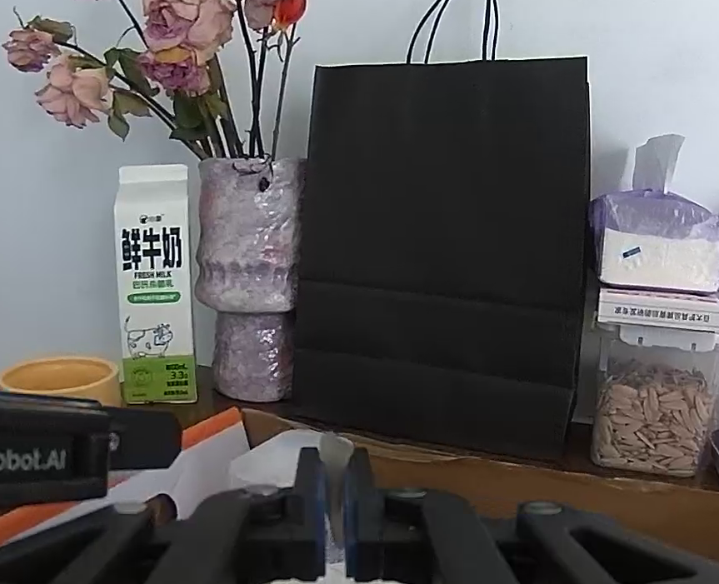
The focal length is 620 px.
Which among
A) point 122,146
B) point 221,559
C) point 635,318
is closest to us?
point 221,559

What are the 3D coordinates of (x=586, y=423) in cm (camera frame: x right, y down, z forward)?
(20.7, 11.7, 52.6)

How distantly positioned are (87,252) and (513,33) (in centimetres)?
63.6

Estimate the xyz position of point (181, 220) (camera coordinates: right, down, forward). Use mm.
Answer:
(-169, -69, 572)

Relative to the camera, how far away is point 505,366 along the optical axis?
1.634 ft

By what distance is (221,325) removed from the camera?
621 mm

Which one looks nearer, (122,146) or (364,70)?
(364,70)

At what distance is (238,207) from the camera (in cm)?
57.4

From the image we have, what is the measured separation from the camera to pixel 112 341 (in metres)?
0.827

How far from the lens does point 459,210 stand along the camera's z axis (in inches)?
19.92

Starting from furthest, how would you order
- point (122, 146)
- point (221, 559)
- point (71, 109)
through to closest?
point (122, 146) → point (71, 109) → point (221, 559)

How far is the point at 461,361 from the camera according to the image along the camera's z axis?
51.5 cm

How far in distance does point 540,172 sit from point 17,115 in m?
0.823

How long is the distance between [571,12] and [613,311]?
31.5 cm

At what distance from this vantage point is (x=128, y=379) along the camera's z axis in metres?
0.577

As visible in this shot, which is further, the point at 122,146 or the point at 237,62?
the point at 122,146

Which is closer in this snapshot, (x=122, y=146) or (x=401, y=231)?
(x=401, y=231)

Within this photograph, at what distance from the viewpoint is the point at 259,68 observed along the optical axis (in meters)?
0.527

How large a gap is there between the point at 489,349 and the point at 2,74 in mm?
898

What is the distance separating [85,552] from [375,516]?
48 mm

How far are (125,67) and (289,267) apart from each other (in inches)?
11.03

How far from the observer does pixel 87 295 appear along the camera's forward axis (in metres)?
0.837

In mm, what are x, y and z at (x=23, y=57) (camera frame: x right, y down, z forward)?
(-373, -268, 587)
